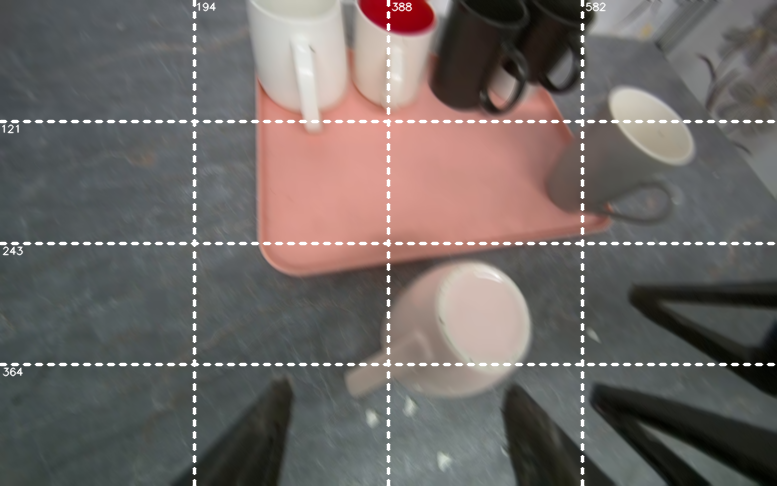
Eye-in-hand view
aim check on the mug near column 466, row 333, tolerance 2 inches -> Yes.
